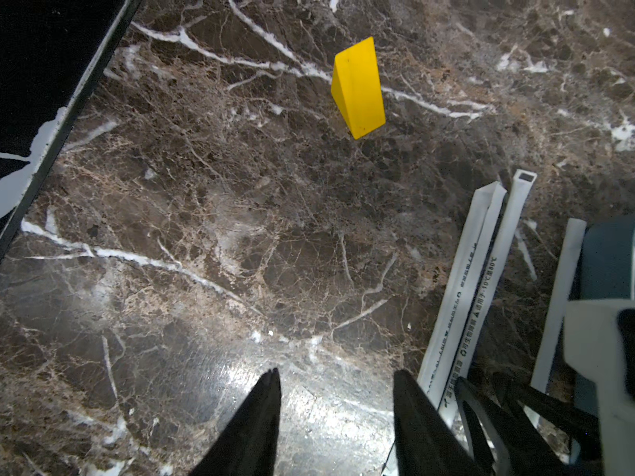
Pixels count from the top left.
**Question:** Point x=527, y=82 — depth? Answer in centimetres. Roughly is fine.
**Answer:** Around 21 centimetres.

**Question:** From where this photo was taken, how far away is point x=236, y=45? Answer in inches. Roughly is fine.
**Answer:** Roughly 8 inches from the viewpoint.

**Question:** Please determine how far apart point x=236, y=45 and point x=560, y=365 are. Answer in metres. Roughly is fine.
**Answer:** Roughly 0.35 metres in a straight line.

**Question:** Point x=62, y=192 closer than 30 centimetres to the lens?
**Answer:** yes

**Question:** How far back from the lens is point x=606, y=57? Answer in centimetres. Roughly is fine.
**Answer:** About 21 centimetres from the camera.

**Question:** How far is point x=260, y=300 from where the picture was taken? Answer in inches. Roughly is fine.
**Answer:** Point x=260, y=300 sits about 8 inches away.

